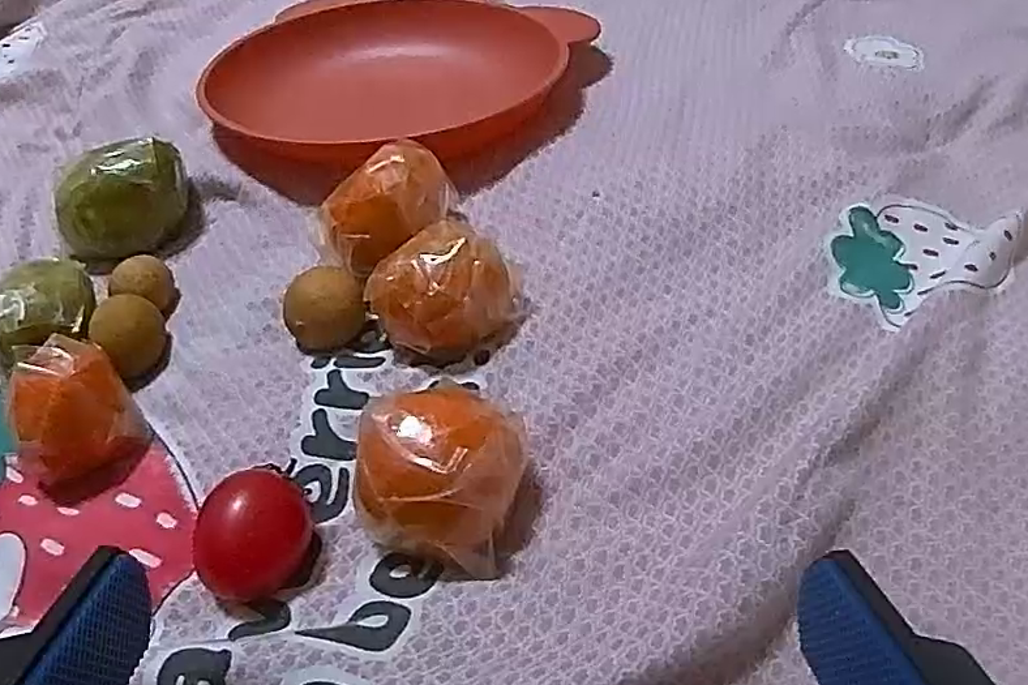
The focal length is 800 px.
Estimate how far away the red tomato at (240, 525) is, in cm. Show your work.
Physical size ≈ 2.8 cm
Endpoints: (209, 495), (292, 577)
Apparent size = √((292 - 209)² + (577 - 495)²) = 117 px
Depth = focal length · physical size / apparent size = 800 · 2.8 / 117 = 19.1 cm
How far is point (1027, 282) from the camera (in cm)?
20.2
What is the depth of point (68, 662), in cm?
8.2
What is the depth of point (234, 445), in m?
0.214
